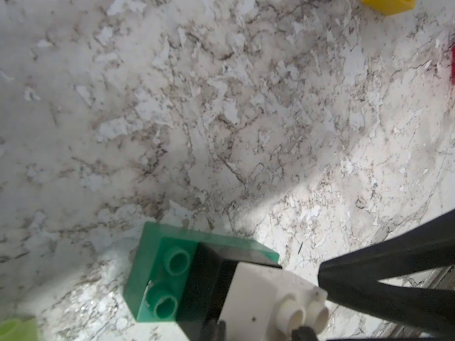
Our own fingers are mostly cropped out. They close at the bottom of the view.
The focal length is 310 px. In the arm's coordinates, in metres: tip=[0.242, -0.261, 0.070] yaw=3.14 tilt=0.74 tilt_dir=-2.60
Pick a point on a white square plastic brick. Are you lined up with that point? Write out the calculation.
White square plastic brick: at (258, 293)
Going straight down, the gripper lands at: (254, 337)
Offset right in the image ≈ 0.001 m
Offset up in the image ≈ 0.014 m
Image right, in the arm's axes = (cos(yaw), sin(yaw)) = (cos(3.14), sin(3.14)) = (-1.000, 0.002)
Image up, in the arm's axes = (-sin(yaw), cos(yaw)) = (-0.002, -1.000)
Move = offset right × image right + offset up × image up = 0.001 × (-1.000, 0.002) + 0.014 × (-0.002, -1.000) = (-0.001, -0.014) m
Target = tip + move = (0.242, -0.261) + (-0.001, -0.014) = (0.241, -0.275) m
Length of the move = √((-0.001)² + (-0.014)²) = 0.014 m
Lined up (within 0.02 m)? 0.014 < 0.02, so yes
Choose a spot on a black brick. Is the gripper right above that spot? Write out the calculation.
Black brick: at (206, 274)
Going straight down, the gripper lands at: (254, 337)
Offset right in the image ≈ -0.003 m
Offset up in the image ≈ 0.011 m
Image right, in the arm's axes = (cos(yaw), sin(yaw)) = (cos(3.14), sin(3.14)) = (-1.000, 0.002)
Image up, in the arm's axes = (-sin(yaw), cos(yaw)) = (-0.002, -1.000)
Move = offset right × image right + offset up × image up = -0.003 × (-1.000, 0.002) + 0.011 × (-0.002, -1.000) = (0.003, -0.011) m
Target = tip + move = (0.242, -0.261) + (0.003, -0.011) = (0.245, -0.272) m
Length of the move = √(0.003² + (-0.011)²) = 0.011 m
Lined up (within 0.02 m)? 0.011 < 0.02, so yes
